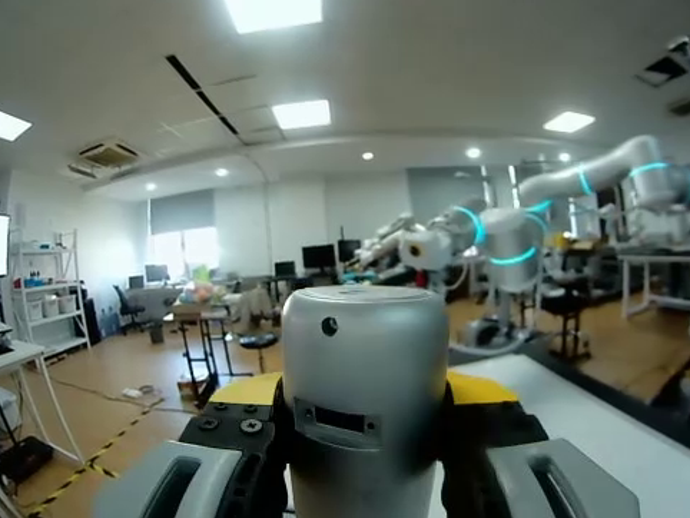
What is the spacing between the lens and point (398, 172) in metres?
5.15

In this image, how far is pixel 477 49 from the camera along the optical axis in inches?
75.22

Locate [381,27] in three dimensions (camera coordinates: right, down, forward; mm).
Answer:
(229, -1670, 1717)

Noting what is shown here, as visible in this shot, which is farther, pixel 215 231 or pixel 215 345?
pixel 215 231

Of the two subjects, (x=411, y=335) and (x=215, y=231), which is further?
(x=215, y=231)

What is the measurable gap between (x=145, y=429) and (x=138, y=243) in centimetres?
454.4

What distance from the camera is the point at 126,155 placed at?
3131mm

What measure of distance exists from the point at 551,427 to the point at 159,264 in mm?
5898

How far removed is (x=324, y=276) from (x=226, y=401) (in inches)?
187.18

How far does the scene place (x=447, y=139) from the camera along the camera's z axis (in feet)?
12.97

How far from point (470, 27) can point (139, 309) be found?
19.397 ft

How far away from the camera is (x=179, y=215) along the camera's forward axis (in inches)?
193.90

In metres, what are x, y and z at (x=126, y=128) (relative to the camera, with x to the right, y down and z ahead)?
(-2.428, -1.375, 2.451)

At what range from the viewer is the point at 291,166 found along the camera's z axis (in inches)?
185.38

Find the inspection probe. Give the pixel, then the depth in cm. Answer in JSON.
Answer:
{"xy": [362, 322], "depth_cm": 7.5}

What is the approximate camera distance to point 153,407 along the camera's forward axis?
1.91 metres

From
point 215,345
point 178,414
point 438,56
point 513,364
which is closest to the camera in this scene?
point 513,364

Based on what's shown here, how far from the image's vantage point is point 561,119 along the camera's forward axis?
3.09m
